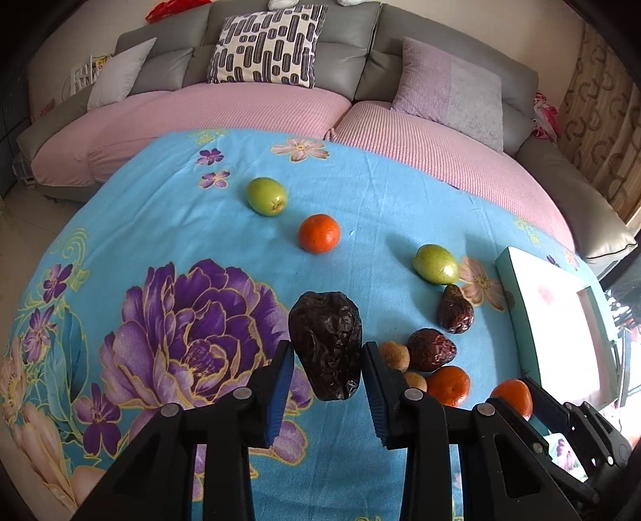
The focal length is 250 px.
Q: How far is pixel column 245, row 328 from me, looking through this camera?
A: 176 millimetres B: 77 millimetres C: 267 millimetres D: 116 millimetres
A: A
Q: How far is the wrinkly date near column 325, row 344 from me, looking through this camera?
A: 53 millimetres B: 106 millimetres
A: B
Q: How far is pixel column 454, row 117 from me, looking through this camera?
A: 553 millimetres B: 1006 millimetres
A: A
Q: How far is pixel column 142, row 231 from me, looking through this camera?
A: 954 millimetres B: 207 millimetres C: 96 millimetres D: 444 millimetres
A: B
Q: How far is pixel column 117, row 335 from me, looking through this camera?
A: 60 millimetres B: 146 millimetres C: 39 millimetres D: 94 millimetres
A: B
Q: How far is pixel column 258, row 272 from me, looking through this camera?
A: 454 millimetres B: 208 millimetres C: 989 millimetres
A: B
